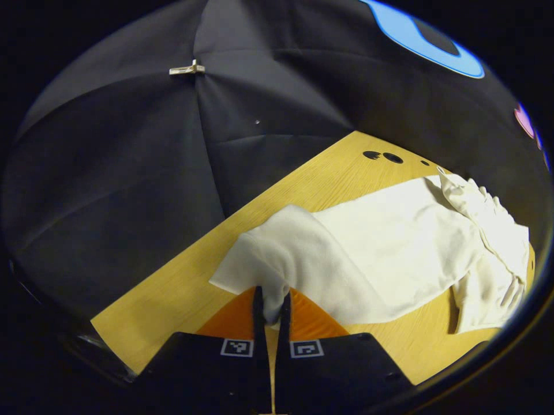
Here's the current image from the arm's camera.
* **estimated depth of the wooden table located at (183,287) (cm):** 15
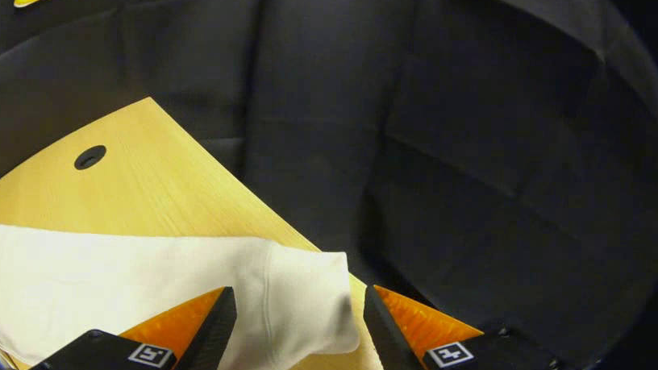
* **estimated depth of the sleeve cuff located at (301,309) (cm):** 14
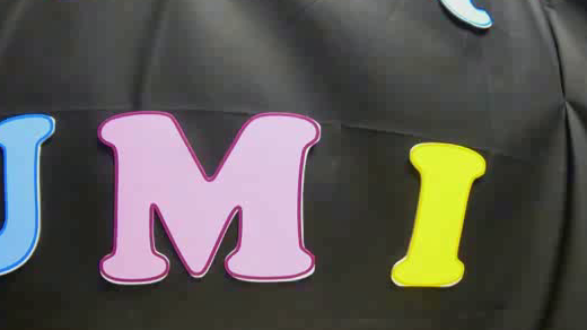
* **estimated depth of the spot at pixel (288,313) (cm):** 58
